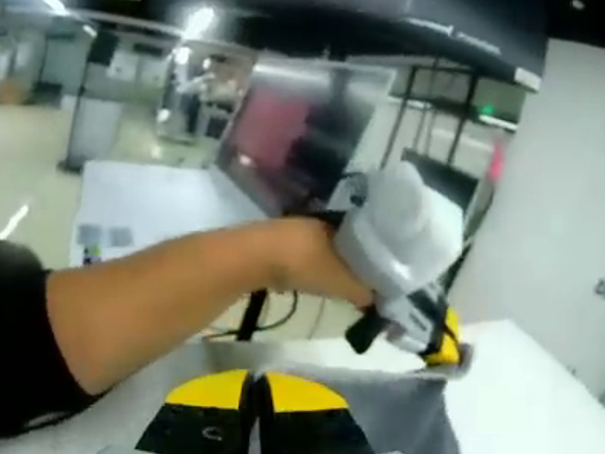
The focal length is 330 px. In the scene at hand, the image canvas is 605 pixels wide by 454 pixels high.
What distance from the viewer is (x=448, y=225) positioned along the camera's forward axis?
0.200 meters

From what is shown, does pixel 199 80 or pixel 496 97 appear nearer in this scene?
pixel 496 97

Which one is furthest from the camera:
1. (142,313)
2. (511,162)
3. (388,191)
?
(511,162)

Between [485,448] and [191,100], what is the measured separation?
14.203 feet

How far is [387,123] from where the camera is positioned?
433.6 cm

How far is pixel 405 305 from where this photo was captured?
256 mm

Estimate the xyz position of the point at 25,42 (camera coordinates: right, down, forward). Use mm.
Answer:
(-3258, -2332, 2410)

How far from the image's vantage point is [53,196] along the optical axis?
7.288ft

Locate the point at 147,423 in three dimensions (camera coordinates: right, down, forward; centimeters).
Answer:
(-13.8, 18.9, 24.1)

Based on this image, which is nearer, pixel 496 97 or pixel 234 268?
pixel 234 268

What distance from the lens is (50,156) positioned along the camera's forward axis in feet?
8.847

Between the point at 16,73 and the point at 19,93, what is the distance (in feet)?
0.911

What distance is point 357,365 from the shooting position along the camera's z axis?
45.4cm

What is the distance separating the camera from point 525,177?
2125 millimetres

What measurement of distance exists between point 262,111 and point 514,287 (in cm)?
252.2

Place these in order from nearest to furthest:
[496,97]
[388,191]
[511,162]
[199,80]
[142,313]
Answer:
[142,313] → [388,191] → [511,162] → [496,97] → [199,80]

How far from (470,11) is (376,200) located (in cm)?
27.4

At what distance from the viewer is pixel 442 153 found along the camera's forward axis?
3537mm

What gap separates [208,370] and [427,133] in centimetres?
391.3

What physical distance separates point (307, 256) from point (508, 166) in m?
2.661

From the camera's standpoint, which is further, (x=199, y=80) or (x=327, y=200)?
(x=199, y=80)

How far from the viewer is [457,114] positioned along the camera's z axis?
336.3cm

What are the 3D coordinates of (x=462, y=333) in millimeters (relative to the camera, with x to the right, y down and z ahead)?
(386, 245, 678)
